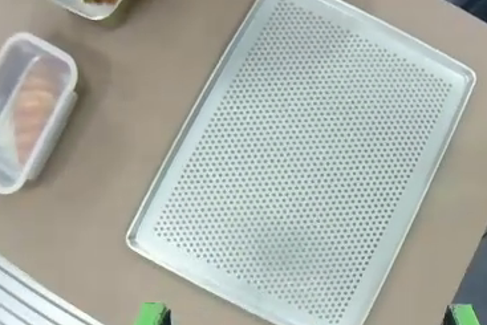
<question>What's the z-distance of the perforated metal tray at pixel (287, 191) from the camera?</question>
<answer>590 mm</answer>
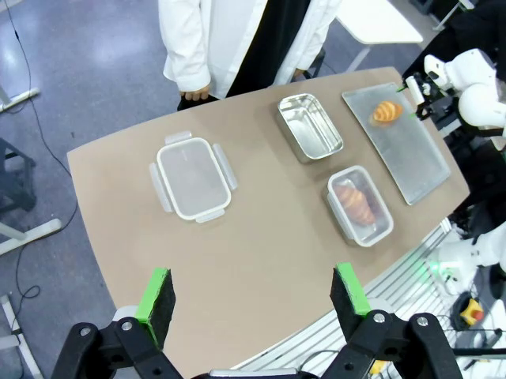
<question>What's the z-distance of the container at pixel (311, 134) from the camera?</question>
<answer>765 mm</answer>
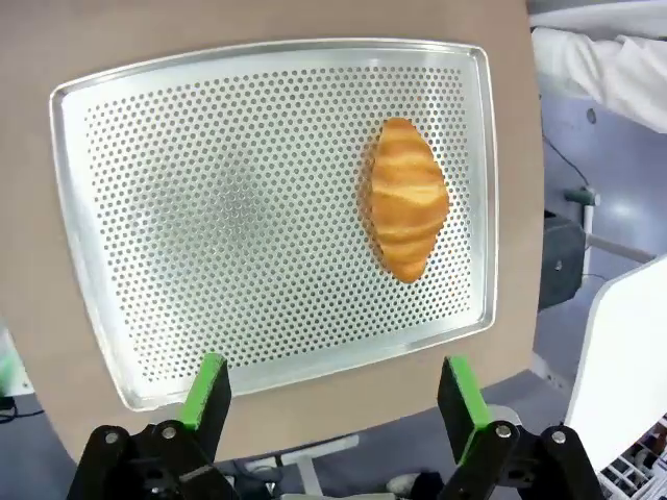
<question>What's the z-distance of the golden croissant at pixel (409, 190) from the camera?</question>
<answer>294 mm</answer>
